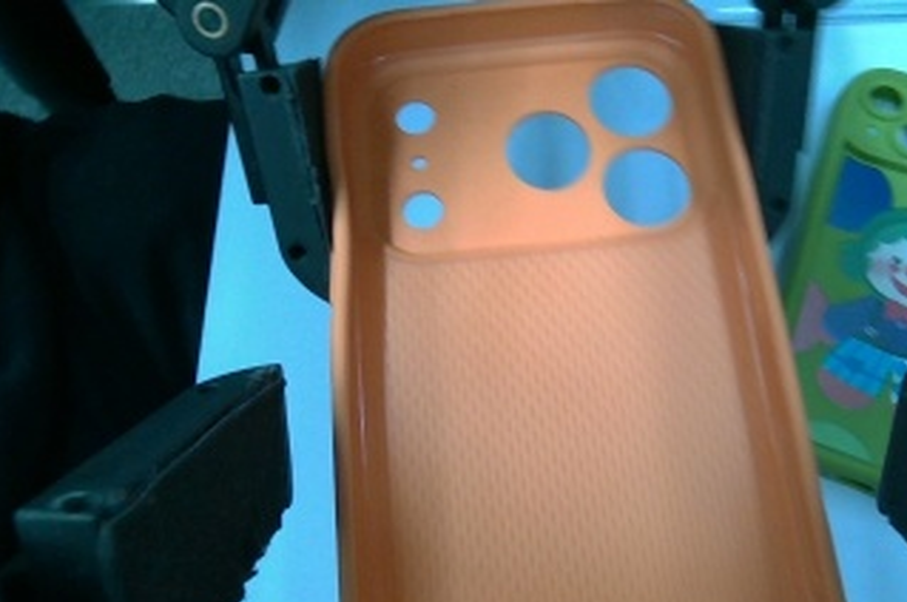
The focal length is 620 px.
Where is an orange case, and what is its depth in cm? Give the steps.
Location: (584, 532)
Opposite edges: (333, 350), (782, 337)
Size in pixels = sqrt((782 - 333)**2 + (350 - 337)**2) = 449 px
Physical size ~ 6.5 cm
Depth = focal length * physical size / size in pixels = 620 * 6.5 / 449 = 9.0 cm
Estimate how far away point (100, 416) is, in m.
0.27
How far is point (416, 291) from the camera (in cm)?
9.7
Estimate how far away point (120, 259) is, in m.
0.29
